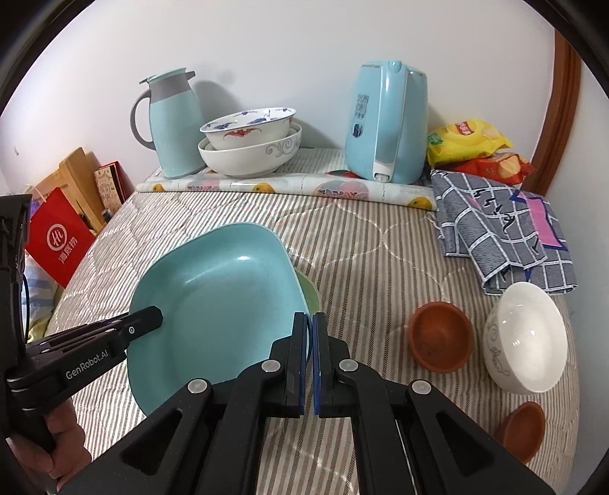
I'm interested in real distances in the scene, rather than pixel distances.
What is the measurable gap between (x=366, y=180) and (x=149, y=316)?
1.082 feet

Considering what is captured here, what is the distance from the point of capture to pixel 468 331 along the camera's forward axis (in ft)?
0.60

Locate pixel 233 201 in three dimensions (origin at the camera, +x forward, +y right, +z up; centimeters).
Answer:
(37.2, -12.8, 9.7)

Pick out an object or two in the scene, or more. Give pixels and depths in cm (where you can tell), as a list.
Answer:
- teal jug (173, 126): 35.7 cm
- white bowl (527, 339)
- teal plate (225, 293): 16.6 cm
- teal kettle (386, 122): 24.2 cm
- checked cloth (506, 232): 24.8 cm
- printed mat (289, 189): 35.5 cm

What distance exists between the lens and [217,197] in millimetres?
383

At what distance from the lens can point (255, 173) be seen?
37.0cm

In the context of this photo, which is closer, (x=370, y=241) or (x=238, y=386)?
(x=238, y=386)

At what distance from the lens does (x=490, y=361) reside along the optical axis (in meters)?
0.16

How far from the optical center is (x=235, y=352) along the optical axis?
139 millimetres

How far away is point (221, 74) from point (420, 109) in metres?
0.42

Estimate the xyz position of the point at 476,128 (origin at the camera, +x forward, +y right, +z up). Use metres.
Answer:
(0.306, 0.315, 0.245)

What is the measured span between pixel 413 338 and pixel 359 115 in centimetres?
32.2

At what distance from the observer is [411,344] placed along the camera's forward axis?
0.18m

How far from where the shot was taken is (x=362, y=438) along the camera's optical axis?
1.76 inches

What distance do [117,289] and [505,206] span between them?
60.4 cm

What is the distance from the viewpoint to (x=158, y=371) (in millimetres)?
125

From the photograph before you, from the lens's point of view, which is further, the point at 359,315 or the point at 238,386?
the point at 359,315

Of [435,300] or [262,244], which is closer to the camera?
[262,244]
